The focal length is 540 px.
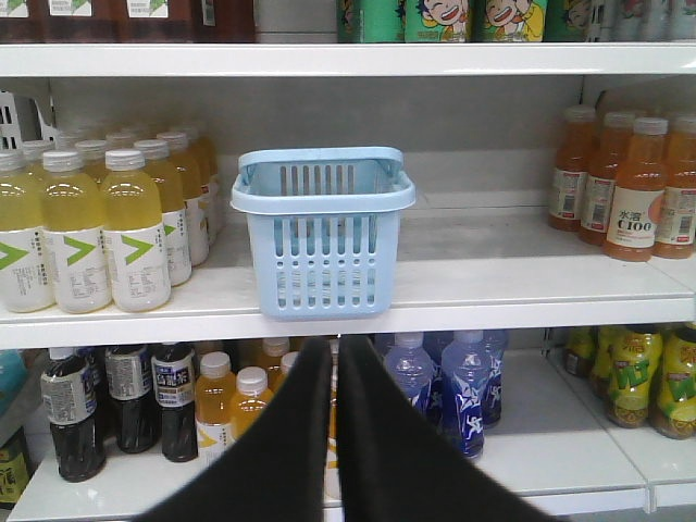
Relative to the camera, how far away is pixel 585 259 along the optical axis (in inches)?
30.44

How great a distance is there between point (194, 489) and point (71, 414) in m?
0.79

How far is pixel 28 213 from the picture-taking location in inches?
23.36

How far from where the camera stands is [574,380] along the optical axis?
1002 mm

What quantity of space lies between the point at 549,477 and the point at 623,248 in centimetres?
34.7

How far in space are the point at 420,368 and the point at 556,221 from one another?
35.8 cm

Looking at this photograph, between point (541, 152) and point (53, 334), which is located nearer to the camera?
point (53, 334)

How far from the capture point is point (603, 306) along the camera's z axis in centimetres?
65.9

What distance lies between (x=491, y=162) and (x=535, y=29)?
1.249ft

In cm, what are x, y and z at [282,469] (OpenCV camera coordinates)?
(-0.7, 2.9, 6.8)

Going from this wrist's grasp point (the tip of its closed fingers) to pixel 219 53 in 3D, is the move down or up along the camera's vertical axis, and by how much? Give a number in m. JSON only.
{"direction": "up", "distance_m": 0.212}

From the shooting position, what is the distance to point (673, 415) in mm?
836

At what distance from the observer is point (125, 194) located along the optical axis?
588 millimetres

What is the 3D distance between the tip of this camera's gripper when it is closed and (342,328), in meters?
0.51

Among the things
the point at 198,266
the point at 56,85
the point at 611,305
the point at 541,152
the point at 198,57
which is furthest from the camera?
the point at 541,152

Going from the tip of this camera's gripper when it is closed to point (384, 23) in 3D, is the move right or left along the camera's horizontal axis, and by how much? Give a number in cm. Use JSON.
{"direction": "right", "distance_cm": 5.6}

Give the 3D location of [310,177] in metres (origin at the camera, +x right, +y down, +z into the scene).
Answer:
(-0.030, -0.078, 0.669)

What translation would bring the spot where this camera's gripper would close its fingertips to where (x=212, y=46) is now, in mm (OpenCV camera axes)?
(-119, -219, 403)

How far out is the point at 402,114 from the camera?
35.98 inches

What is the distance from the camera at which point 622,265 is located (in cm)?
75.0

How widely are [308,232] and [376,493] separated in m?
0.50

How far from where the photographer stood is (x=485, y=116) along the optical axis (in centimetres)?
92.3

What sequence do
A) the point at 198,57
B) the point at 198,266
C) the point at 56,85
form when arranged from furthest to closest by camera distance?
the point at 56,85, the point at 198,266, the point at 198,57

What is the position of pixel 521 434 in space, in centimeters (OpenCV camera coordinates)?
(30.1, 31.3, 86.8)

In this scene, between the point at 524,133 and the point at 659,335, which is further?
the point at 524,133

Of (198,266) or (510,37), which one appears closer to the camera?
(510,37)

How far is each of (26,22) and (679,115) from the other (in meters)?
0.82
